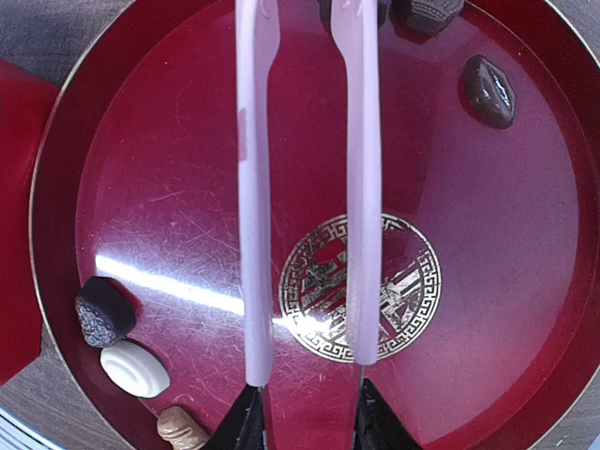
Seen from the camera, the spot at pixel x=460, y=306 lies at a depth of five inches.
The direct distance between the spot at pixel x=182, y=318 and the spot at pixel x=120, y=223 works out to two inches.
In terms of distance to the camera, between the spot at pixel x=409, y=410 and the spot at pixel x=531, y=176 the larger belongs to the spot at pixel x=409, y=410.
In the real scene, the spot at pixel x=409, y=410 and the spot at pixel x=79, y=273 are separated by seven inches, point to point.
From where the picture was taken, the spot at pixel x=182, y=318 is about five inches away.
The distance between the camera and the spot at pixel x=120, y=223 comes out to five inches.
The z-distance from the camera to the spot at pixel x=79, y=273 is five inches.
